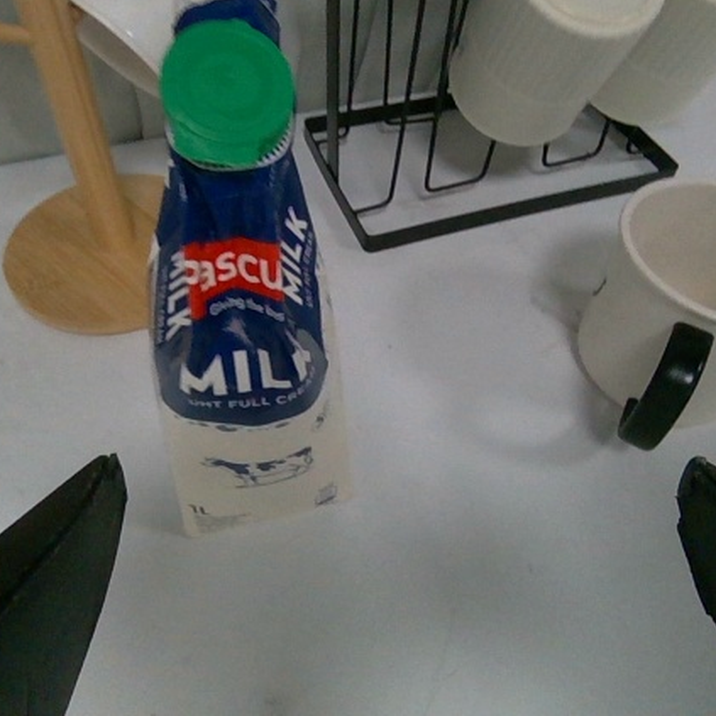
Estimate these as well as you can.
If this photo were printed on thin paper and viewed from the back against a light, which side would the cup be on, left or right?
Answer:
Left.
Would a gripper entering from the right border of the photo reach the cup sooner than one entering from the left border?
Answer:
Yes.
